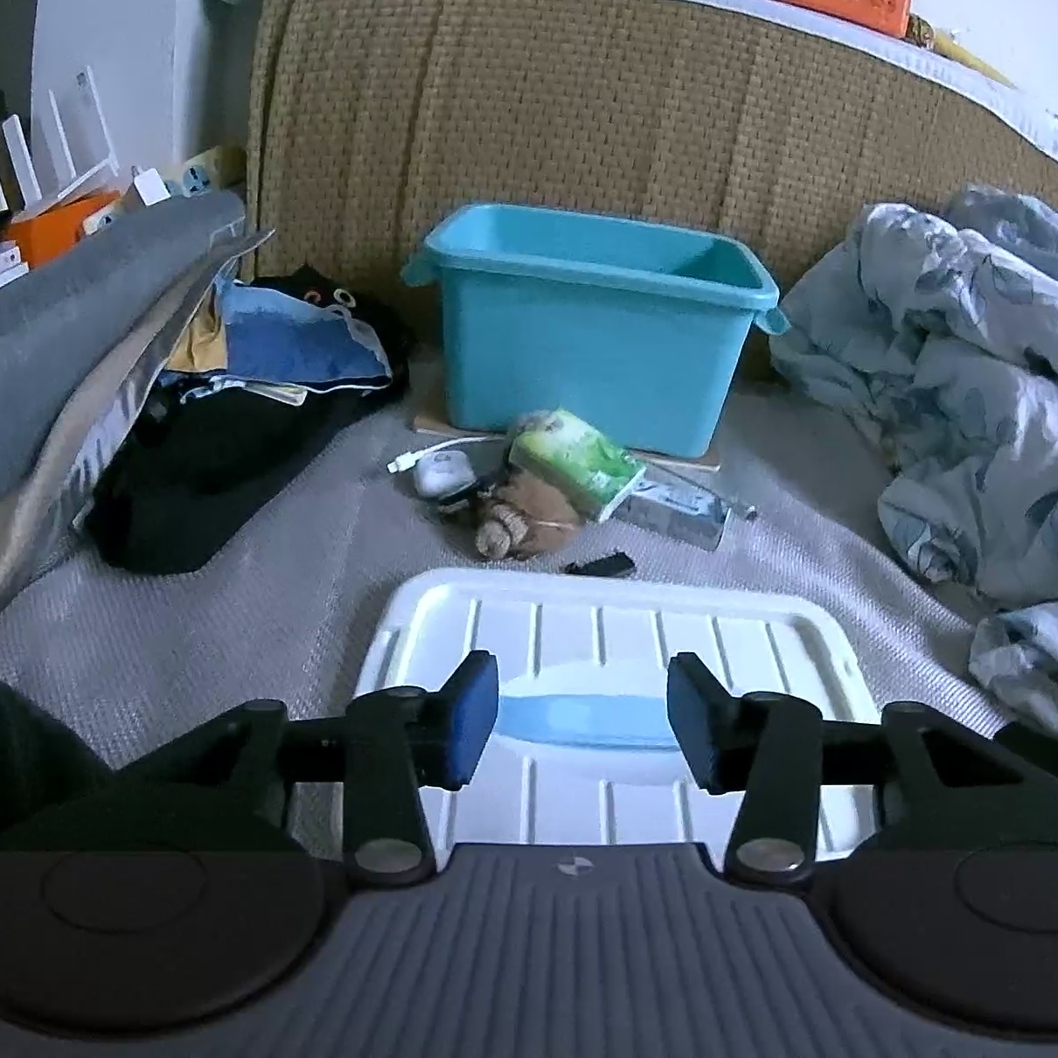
The span of the brown plush toy near (x=524, y=518) from edge to edge is 6 cm.
A straight line from the brown plush toy near (x=524, y=518) to the teal bin near (x=621, y=322) would be 16 cm long.
